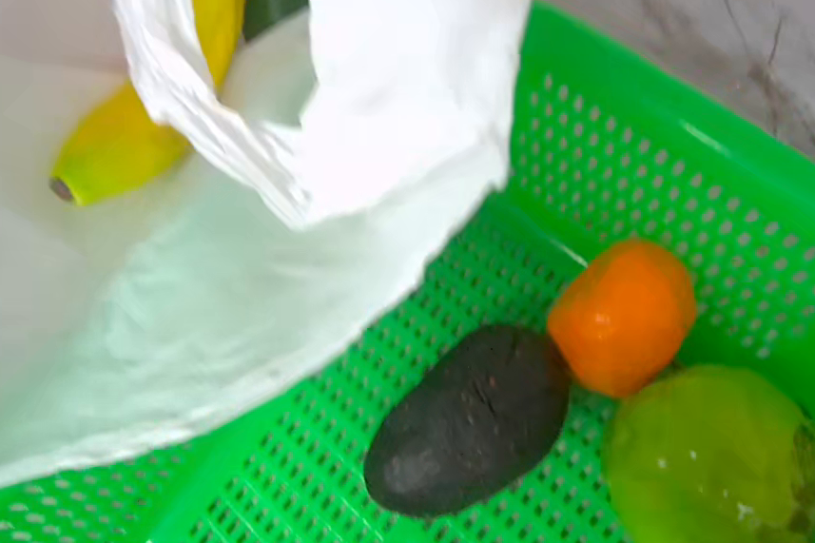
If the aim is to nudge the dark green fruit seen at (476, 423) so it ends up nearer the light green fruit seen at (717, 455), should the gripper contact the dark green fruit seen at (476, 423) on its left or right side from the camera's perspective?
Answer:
left
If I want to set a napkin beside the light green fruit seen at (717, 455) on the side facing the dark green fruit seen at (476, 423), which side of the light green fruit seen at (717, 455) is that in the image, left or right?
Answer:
left
